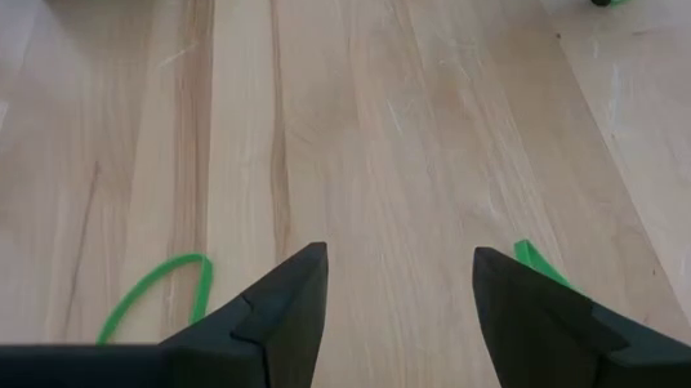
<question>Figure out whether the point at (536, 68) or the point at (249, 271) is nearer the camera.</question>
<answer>the point at (249, 271)</answer>
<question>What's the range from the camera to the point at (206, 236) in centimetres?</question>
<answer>23 cm</answer>
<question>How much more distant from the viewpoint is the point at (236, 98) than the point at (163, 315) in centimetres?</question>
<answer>6 cm</answer>
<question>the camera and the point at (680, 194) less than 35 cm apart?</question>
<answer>yes</answer>
